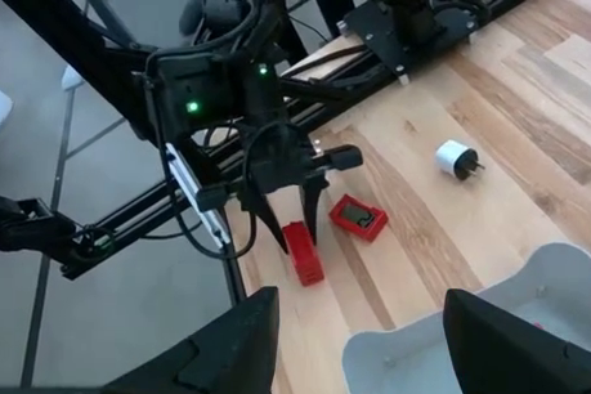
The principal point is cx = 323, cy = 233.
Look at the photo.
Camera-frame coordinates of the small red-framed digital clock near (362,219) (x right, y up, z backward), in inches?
(1.7, 0.7, -18.7)
